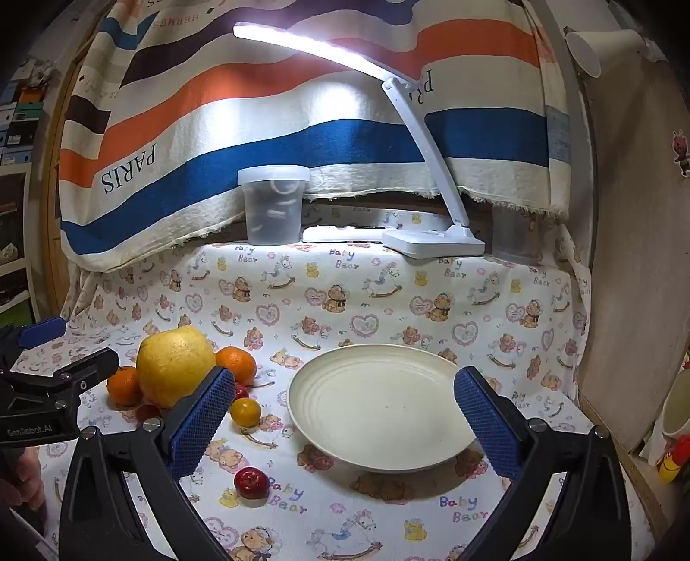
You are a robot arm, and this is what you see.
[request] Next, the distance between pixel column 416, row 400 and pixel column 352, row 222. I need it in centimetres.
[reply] 28.1
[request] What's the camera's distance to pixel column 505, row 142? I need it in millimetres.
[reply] 218
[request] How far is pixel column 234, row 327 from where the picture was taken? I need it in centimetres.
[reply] 35.9
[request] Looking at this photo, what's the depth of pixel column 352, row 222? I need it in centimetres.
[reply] 41.4
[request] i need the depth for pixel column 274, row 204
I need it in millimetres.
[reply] 323
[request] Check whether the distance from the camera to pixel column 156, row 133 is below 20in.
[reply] yes
